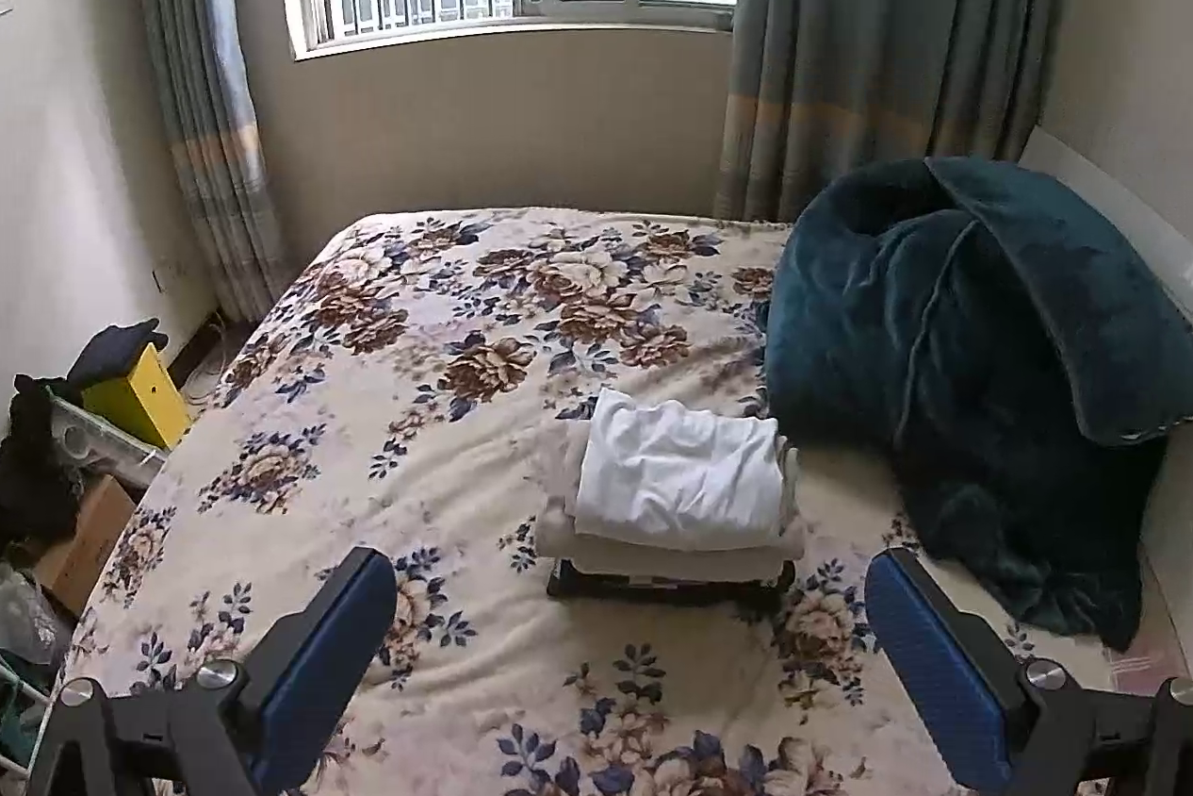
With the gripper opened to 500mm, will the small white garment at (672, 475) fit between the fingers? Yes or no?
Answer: Yes.
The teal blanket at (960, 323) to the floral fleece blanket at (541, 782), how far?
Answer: 753mm.
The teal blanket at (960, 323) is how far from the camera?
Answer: 703mm.
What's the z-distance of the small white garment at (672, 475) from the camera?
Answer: 567mm.
